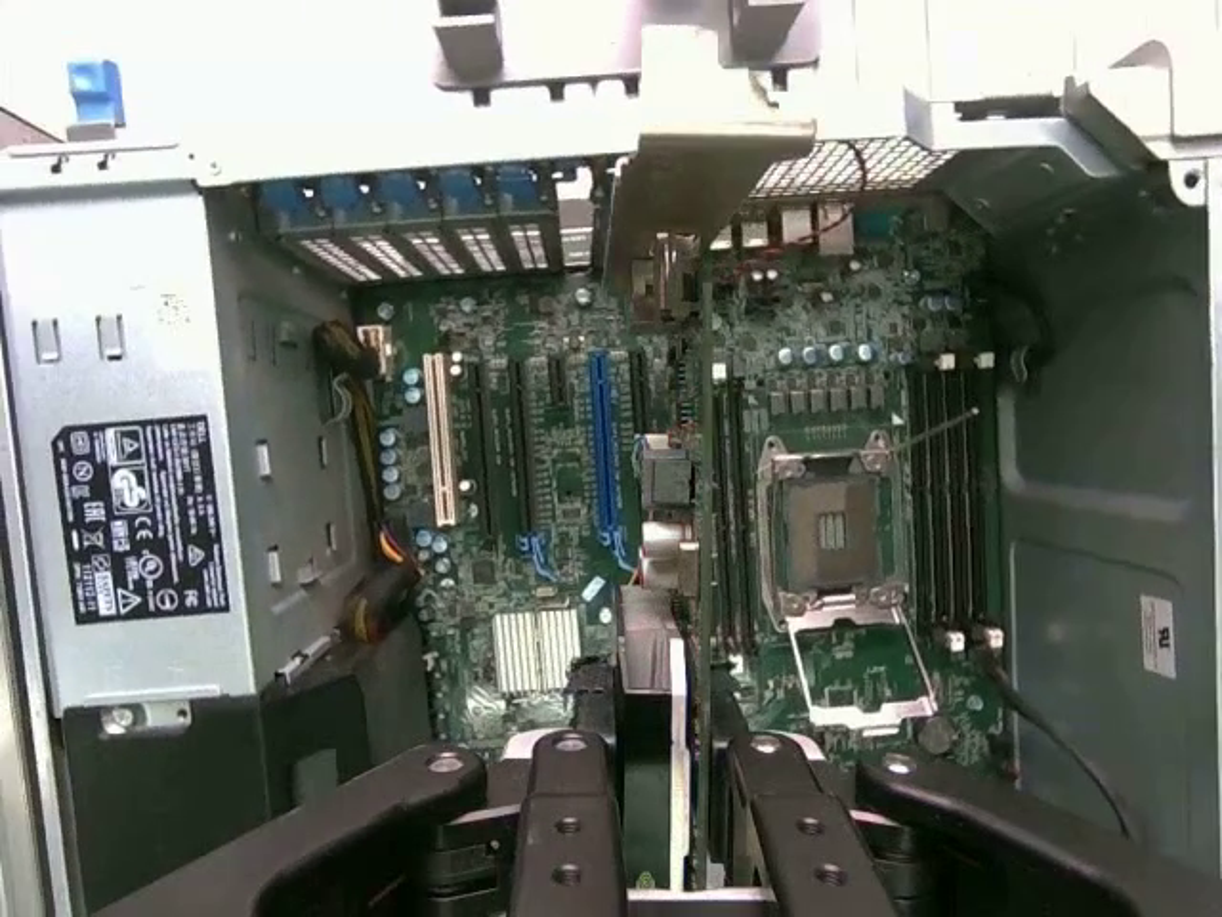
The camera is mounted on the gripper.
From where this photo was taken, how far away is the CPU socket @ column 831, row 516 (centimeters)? 39.3 centimeters.
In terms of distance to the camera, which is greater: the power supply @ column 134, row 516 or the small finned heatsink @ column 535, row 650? The small finned heatsink.
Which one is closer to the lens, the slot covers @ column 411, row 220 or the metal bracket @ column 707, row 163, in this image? The metal bracket.
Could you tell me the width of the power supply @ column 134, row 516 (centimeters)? 11.6 centimeters.
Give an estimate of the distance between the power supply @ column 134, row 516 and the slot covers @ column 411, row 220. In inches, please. 5.4 inches.
